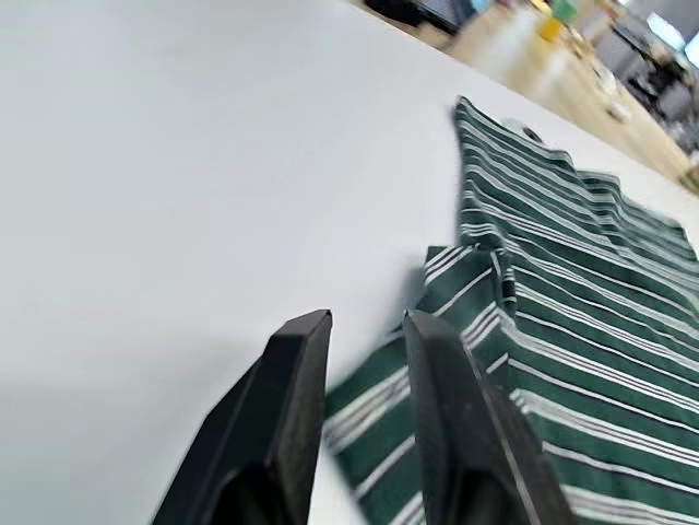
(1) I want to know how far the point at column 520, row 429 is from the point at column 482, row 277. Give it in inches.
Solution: Roughly 5.0 in.
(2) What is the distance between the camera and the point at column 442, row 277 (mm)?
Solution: That's 175 mm.
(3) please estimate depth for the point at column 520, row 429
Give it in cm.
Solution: Roughly 6.0 cm.
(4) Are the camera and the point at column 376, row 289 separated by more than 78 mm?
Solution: Yep.
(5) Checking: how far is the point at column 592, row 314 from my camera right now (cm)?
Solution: Roughly 22.4 cm from the viewpoint.
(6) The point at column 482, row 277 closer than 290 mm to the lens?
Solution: Yep.
